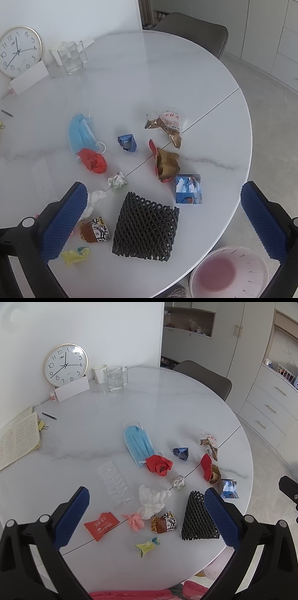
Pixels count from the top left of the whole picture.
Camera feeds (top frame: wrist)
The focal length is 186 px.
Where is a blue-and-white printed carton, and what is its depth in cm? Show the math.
Pixel: (188, 189)
Endpoints: (175, 189), (201, 189)
Apparent size = 201 - 175 = 26 px
Physical size ≈ 5.0 cm
Distance = focal length * physical size / apparent size = 186 * 5.0 / 26 = 35.8 cm
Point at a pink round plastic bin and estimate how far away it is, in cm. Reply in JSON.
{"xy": [229, 278], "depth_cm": 55.0}
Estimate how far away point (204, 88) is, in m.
0.570
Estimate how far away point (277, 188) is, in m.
1.054
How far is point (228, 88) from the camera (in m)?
0.563
